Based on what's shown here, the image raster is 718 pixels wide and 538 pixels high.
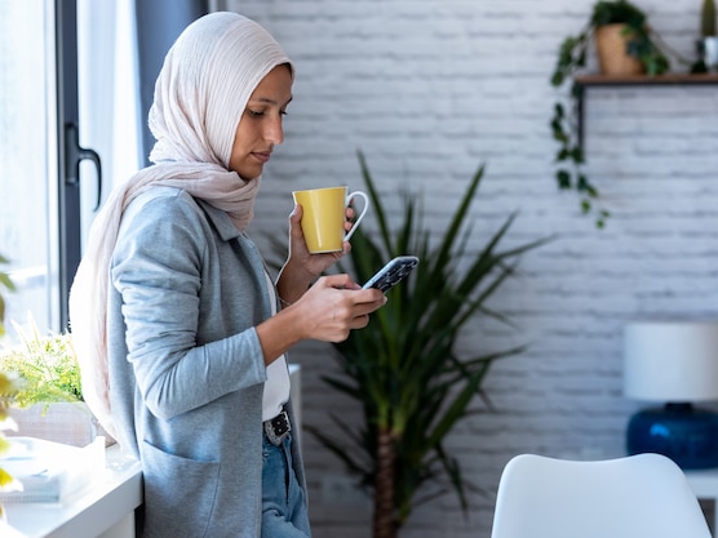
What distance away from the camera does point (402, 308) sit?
3.91 metres

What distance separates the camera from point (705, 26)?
409cm

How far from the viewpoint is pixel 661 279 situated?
14.0ft

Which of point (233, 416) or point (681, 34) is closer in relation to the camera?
point (233, 416)

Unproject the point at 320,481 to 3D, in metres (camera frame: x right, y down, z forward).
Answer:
(-0.15, 0.82, 4.32)

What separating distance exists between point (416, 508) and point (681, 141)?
1.71 m

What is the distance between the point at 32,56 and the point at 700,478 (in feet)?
8.23

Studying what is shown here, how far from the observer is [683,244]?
4252 mm

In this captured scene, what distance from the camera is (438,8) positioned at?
14.0ft

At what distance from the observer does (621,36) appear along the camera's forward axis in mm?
4067

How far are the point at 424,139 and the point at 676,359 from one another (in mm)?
1239

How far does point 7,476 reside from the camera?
2.97 feet

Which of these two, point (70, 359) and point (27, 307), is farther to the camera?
point (27, 307)

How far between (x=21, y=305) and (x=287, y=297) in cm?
118

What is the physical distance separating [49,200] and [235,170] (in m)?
1.38

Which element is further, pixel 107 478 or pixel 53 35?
pixel 53 35

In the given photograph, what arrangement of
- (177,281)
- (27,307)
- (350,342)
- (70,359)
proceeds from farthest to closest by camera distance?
1. (350,342)
2. (27,307)
3. (70,359)
4. (177,281)

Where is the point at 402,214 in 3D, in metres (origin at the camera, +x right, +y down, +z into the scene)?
(0.17, -0.21, 4.31)

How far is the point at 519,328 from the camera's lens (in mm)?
4296

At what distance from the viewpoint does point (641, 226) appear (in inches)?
168

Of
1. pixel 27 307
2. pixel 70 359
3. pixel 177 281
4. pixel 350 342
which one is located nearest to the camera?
pixel 177 281

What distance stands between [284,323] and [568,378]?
9.24ft

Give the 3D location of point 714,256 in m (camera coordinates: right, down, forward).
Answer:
(1.34, -0.05, 4.24)
